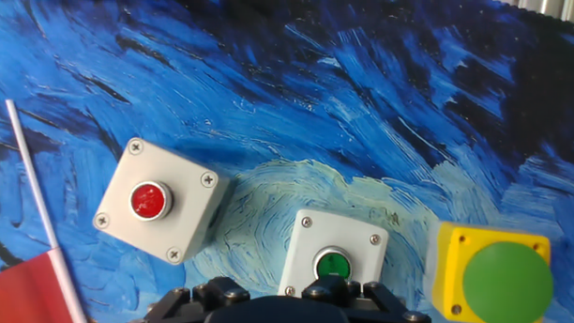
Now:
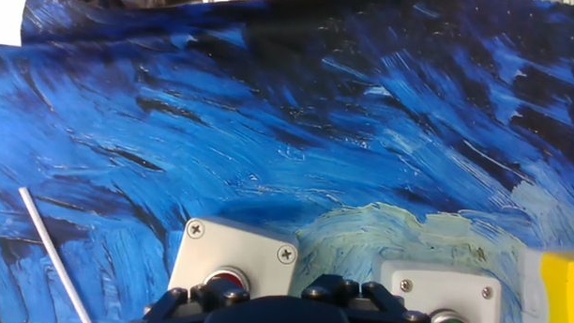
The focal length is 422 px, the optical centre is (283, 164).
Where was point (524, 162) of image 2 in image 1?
[450, 144]
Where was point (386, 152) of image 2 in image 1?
[328, 117]
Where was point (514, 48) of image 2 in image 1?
[461, 40]
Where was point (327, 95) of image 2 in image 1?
[284, 58]
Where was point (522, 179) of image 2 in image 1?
[445, 159]
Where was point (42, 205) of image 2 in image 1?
[24, 117]
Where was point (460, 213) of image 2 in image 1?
[383, 180]
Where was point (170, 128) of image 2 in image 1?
[142, 67]
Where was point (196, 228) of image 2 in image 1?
[136, 146]
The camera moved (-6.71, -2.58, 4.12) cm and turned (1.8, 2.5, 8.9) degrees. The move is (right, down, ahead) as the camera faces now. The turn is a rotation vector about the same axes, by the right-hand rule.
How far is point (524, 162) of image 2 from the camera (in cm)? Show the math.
In image 1: (450, 144)
Lens distortion: small
Without the rotation = (450, 144) rotated by (-1.8, -2.5, -8.9) degrees = (425, 134)
Parallax in x = 425 - 524 = -99 px
Pixels from centre = 425 - 283 = 142 px
Depth = (focal length * move right - pixels from centre * move ahead) / parallax = (422 * (-6.71) - 142 * 4.12) / (-99) = (-2831.62 - 585.04) / (-99) = -3416.66 / (-99) = 34.5 cm
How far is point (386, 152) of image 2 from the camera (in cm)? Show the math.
In image 1: (328, 117)
Lens distortion: small
Without the rotation = (328, 117) rotated by (-1.8, -2.5, -8.9) degrees = (303, 126)
Parallax in x = 303 - 386 = -83 px
Pixels from centre = 303 - 283 = 20 px
Depth = (focal length * move right - pixels from centre * move ahead) / parallax = (422 * (-6.71) - 20 * 4.12) / (-83) = (-2831.62 - 82.4) / (-83) = -2914.02 / (-83) = 35.1 cm
